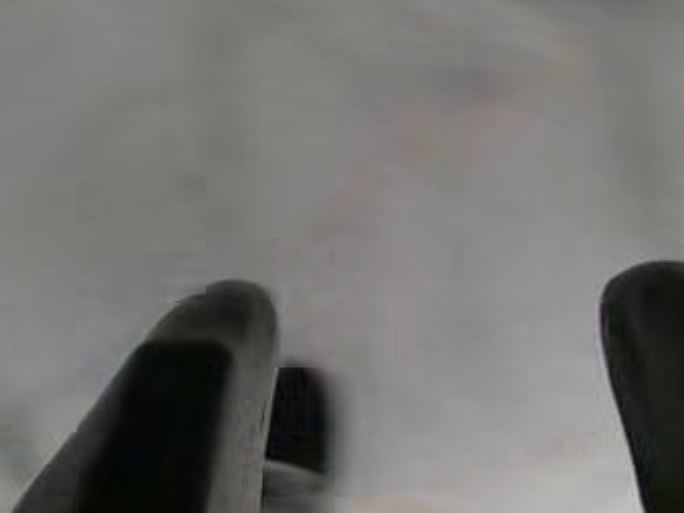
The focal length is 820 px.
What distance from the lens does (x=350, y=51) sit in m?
0.773

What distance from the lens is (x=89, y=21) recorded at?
79.4cm

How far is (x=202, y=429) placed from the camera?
0.065 metres

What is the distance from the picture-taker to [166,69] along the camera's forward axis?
0.784 m

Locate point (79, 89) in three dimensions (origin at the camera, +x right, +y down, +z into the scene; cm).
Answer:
(-25.3, -16.1, 78.9)

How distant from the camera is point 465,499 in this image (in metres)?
0.684

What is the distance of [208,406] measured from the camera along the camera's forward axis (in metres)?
0.067

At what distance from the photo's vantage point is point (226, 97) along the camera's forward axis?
2.543 ft

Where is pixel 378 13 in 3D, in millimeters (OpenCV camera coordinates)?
(34, -231, 777)

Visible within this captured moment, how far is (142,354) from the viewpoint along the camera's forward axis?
7.2 centimetres

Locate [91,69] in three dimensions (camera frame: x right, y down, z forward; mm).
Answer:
(-242, -181, 790)

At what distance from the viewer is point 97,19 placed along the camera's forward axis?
793 mm
